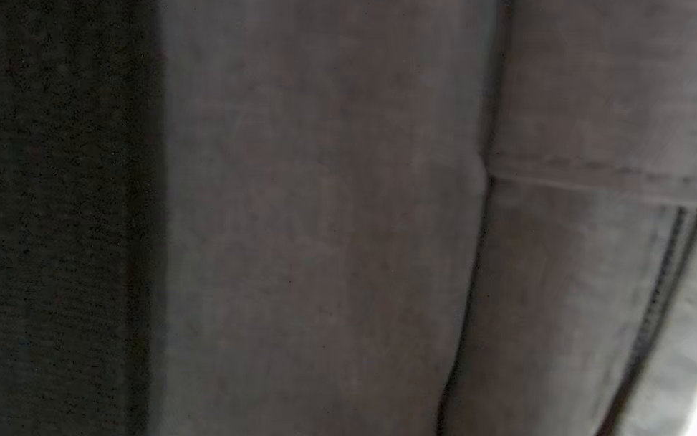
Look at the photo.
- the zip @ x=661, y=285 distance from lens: 0.072 meters
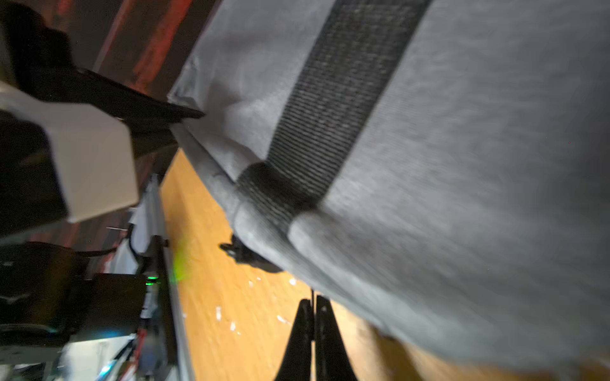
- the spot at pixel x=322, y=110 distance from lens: 0.078 meters
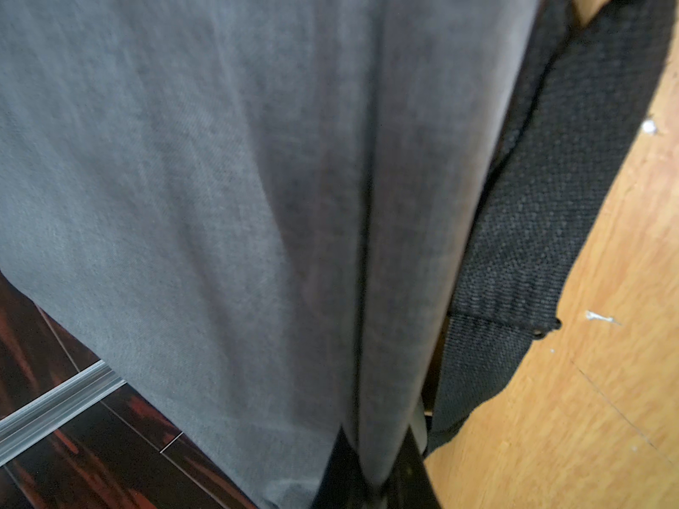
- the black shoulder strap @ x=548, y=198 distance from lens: 0.068 meters
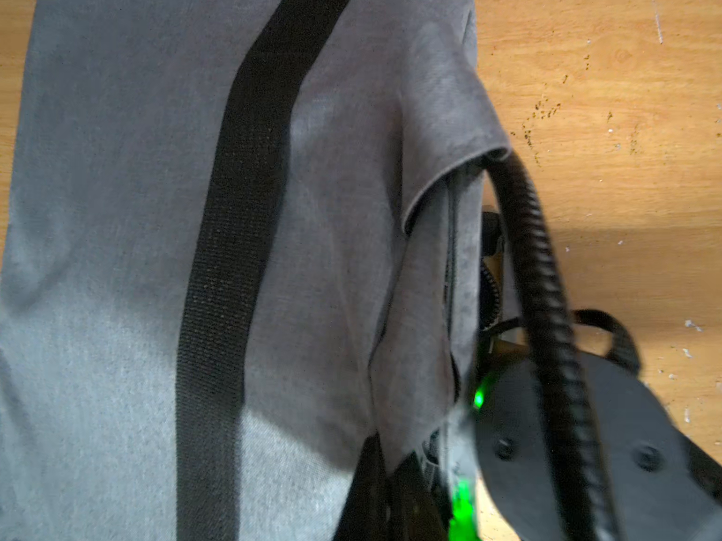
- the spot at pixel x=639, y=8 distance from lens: 0.252 meters
